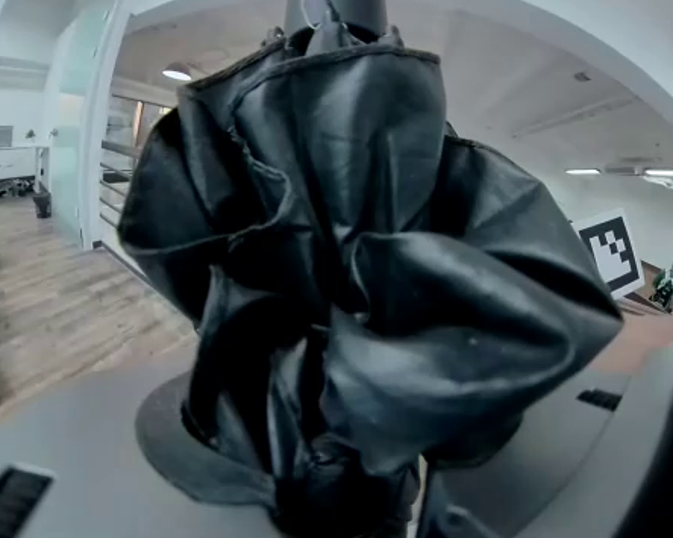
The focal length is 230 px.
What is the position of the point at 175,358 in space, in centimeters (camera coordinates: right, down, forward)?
(-93.7, 56.4, 118.7)

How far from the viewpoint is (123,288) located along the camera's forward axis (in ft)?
4.786

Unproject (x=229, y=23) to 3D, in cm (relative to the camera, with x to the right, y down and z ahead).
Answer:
(-177.9, -390.2, 219.6)

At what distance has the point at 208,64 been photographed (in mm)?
2945

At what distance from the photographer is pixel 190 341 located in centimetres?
134.7

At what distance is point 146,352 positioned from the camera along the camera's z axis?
1.151m

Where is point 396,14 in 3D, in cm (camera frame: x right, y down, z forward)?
(94.0, -369.6, 206.2)

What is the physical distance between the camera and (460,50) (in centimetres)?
243.1

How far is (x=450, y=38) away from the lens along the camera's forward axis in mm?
2261

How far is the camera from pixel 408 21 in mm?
2160

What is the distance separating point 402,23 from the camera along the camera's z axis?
2.212 m

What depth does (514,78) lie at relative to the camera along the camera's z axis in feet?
8.246
